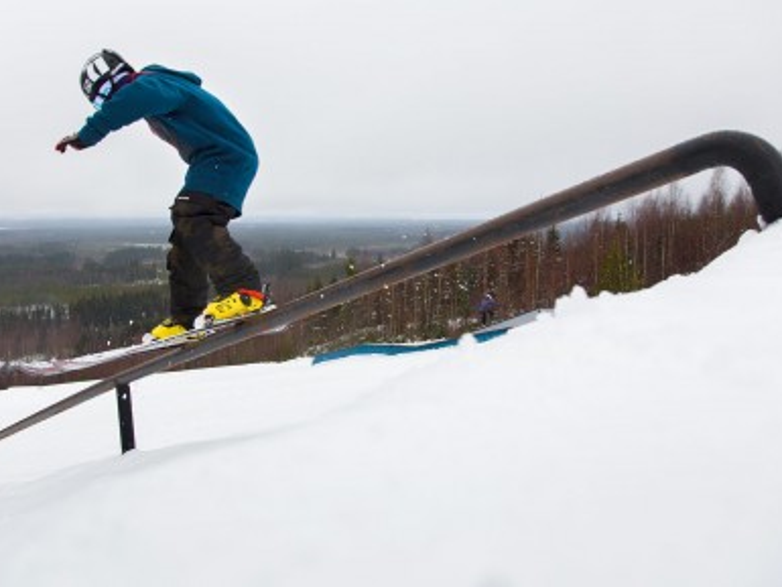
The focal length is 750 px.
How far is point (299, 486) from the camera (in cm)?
183.6
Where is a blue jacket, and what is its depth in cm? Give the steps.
Position in the image: (183, 131)
Edges: (118, 90), (254, 175)
Apparent size = √((254 - 118)² + (175 - 90)²) = 160 px
True size ≈ 80.0 cm
Depth = focal length × true size / apparent size = 750 × 80.0 / 160 = 375.0 cm
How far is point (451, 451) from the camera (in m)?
1.799
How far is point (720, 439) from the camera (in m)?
1.653
